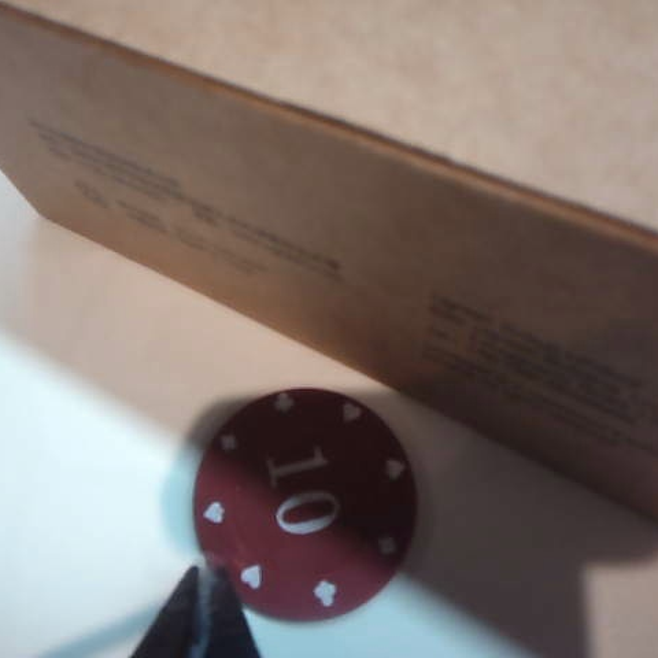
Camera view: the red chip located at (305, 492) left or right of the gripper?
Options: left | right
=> right
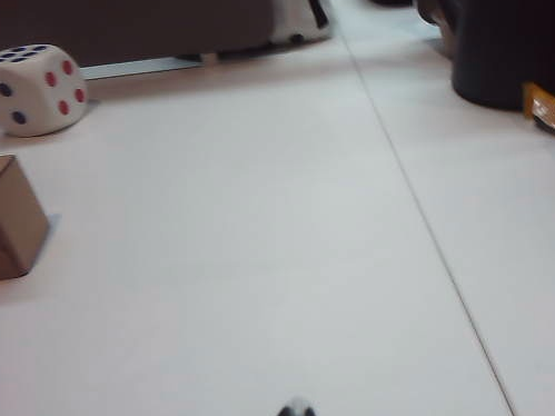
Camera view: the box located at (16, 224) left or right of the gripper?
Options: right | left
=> left
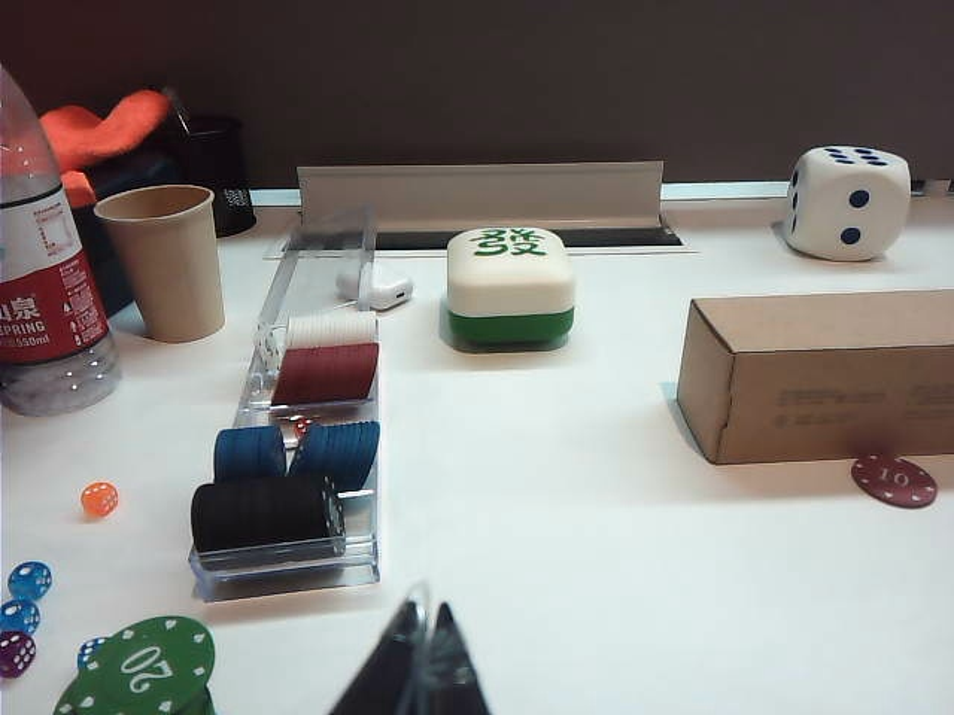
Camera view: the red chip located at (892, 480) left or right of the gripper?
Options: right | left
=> right
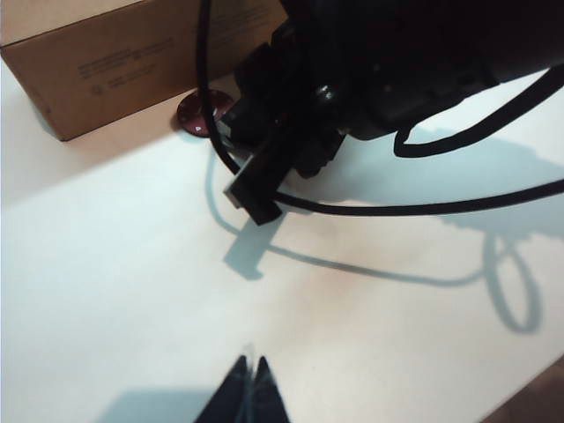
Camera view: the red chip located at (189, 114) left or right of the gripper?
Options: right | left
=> left
